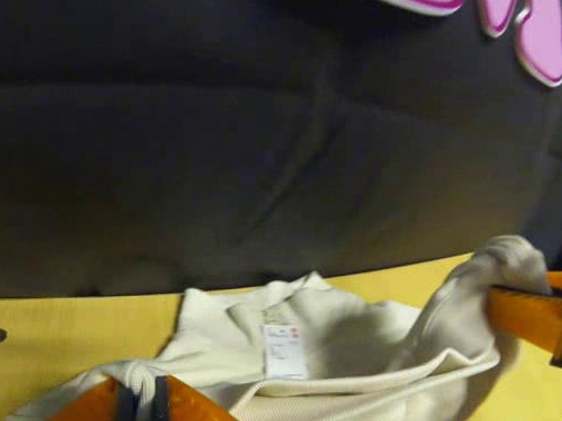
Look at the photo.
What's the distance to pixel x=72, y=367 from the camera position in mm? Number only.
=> 231
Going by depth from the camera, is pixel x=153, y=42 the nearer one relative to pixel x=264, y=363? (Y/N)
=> Y
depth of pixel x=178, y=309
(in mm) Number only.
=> 332
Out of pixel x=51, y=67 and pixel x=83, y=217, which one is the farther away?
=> pixel x=83, y=217
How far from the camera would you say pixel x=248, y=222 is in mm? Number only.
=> 260
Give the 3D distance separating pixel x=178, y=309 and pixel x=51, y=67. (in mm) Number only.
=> 285
